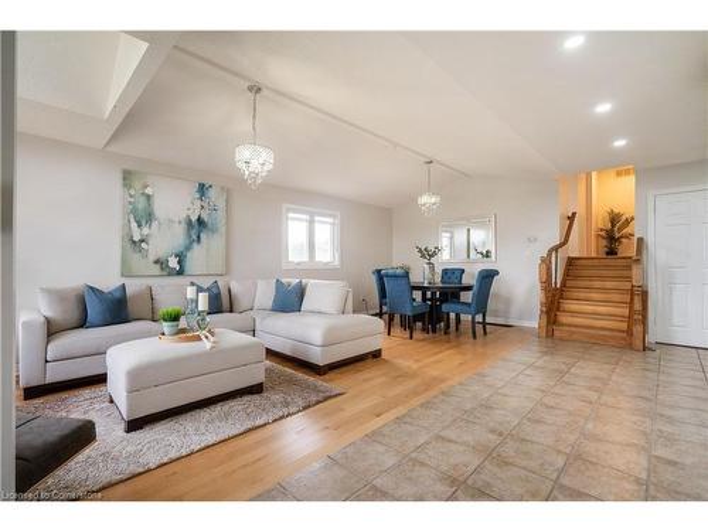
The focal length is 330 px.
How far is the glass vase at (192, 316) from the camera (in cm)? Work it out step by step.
Opposite edges: (191, 298), (191, 330)
Actual span ~ 25.9 cm
Span in pixels = 330 - 298 = 32 px
Distance = focal length * actual span / span in pixels = 330 * 25.9 / 32 = 267.1 cm
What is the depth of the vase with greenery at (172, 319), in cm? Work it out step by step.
Opposite edges: (170, 306), (170, 336)
Actual span ~ 22.1 cm
Span in pixels = 336 - 306 = 30 px
Distance = focal length * actual span / span in pixels = 330 * 22.1 / 30 = 243.1 cm
